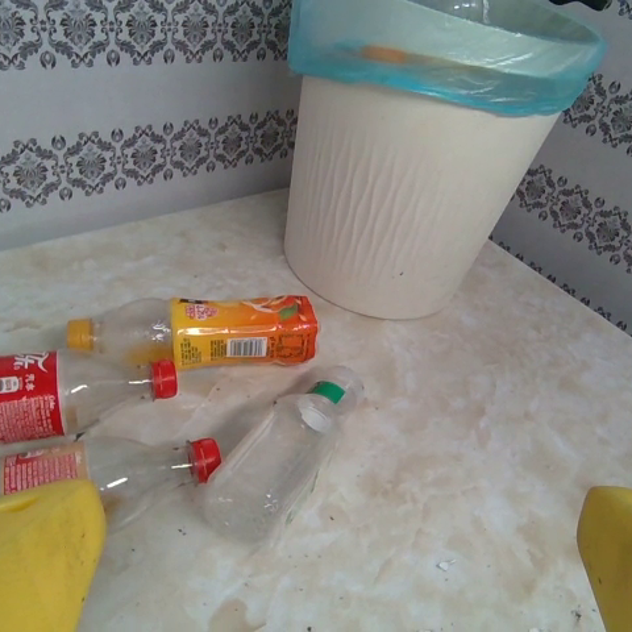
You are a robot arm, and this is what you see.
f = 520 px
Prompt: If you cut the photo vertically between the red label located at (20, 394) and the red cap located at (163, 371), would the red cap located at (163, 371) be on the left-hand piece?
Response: no

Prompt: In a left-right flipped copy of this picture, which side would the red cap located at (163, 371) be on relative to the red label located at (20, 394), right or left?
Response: left

